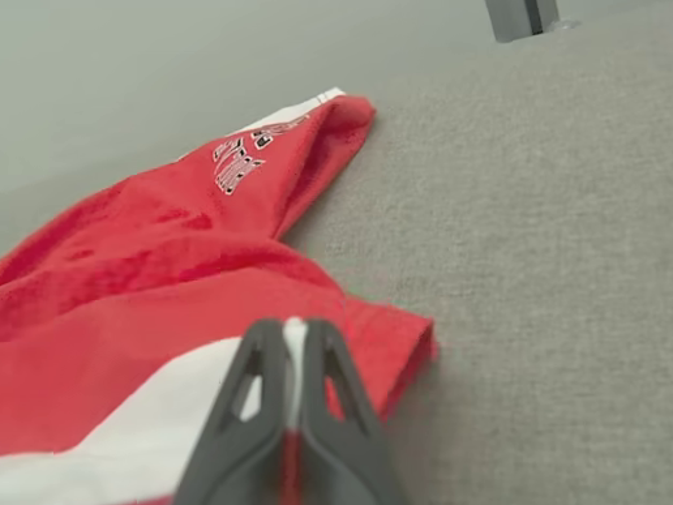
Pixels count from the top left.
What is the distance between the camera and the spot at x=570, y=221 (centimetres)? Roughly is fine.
24
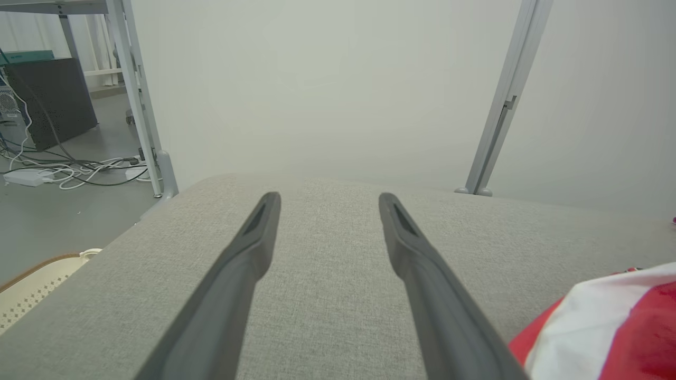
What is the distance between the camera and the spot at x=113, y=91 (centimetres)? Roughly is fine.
265
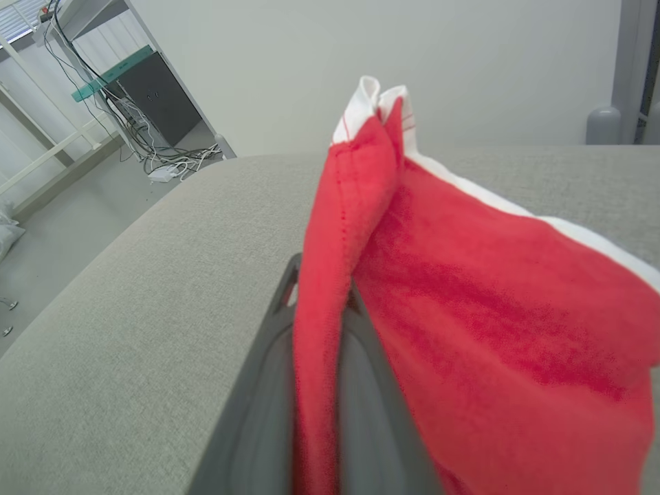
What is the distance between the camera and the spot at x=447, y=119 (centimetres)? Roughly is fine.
60
